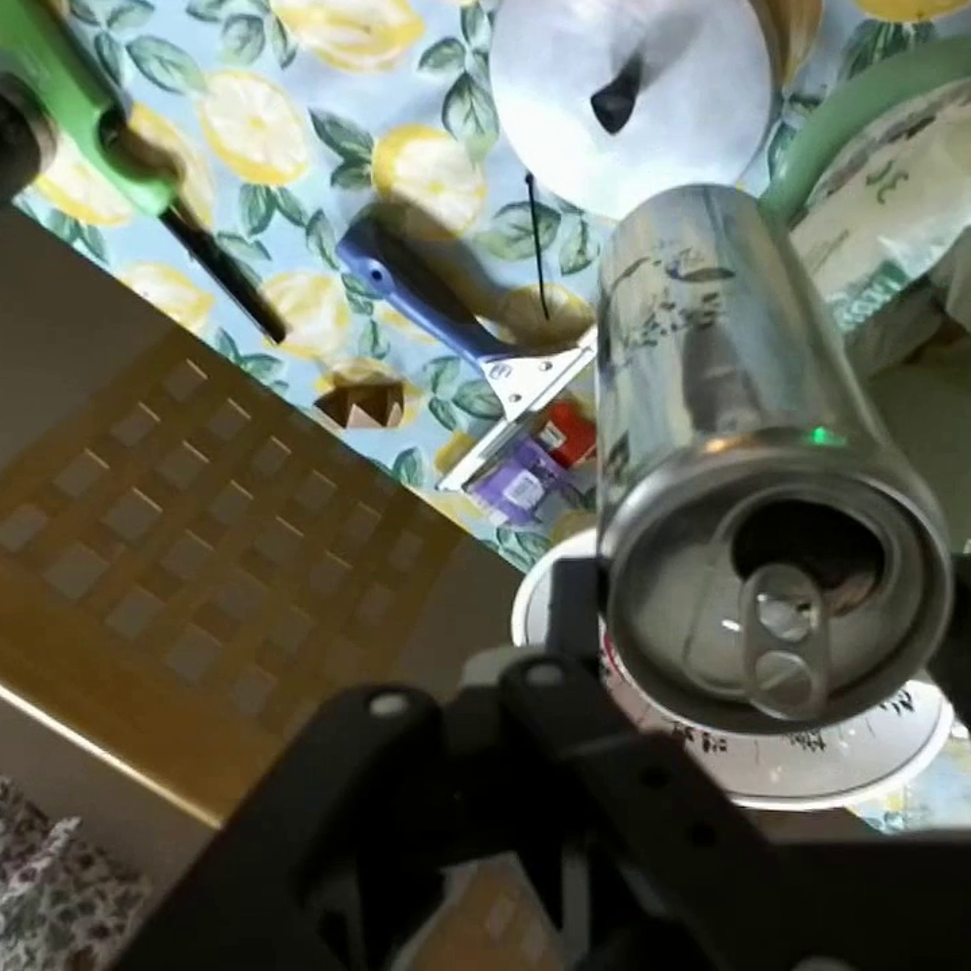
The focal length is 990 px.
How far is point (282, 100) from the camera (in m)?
0.603
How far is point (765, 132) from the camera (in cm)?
52.2
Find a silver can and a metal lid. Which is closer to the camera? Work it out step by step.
Silver can: pixel (774, 534), depth ≈ 15.2 cm
Metal lid: pixel (630, 82), depth ≈ 50.6 cm
Depths: 15.2 < 50.6
Answer: silver can
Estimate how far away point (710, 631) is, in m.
0.155
